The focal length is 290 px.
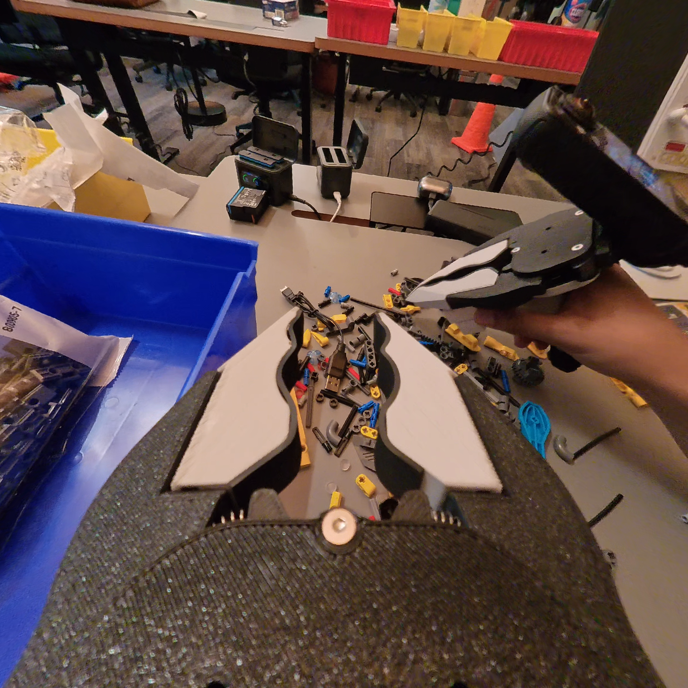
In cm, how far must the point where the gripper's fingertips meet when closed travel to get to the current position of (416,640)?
12.6

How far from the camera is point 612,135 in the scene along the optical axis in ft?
0.502

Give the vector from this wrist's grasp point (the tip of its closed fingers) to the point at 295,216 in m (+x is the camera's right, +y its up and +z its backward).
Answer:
(-0.072, 0.173, -0.274)

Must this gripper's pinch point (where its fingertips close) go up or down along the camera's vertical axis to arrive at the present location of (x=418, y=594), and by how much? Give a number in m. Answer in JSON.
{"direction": "down", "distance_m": 0.053}

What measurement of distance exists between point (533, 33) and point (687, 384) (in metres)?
1.612

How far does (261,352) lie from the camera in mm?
104

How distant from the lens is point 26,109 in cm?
226.3

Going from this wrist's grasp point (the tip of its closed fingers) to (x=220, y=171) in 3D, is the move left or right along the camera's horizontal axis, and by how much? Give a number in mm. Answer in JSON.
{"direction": "left", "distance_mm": 209}

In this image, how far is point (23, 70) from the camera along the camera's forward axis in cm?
163.0

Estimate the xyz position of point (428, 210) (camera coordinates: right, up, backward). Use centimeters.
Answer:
(13.9, 22.0, -47.7)

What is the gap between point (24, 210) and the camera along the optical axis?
0.689 ft

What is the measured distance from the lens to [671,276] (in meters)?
0.411

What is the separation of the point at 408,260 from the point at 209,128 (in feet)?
9.660

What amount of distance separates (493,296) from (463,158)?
3.035 meters

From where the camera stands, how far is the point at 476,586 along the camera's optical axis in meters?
0.045

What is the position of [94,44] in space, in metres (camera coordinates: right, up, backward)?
(-1.131, 1.359, -1.310)

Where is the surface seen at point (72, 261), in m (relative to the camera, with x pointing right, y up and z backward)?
(-0.225, 0.068, -0.239)

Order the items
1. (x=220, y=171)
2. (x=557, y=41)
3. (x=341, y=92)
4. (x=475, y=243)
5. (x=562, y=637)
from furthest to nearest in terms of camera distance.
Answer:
(x=341, y=92), (x=557, y=41), (x=220, y=171), (x=475, y=243), (x=562, y=637)

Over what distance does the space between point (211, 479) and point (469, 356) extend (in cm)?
28.4

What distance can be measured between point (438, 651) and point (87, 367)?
293 millimetres

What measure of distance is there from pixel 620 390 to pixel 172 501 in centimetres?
39.2

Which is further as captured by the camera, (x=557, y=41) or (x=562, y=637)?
(x=557, y=41)

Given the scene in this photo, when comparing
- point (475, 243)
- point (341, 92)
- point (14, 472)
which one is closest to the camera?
point (14, 472)

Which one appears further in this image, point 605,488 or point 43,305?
point 43,305

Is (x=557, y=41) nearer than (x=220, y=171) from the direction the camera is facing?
No

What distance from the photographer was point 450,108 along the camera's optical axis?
11.175 ft

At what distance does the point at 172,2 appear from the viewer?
142.9cm
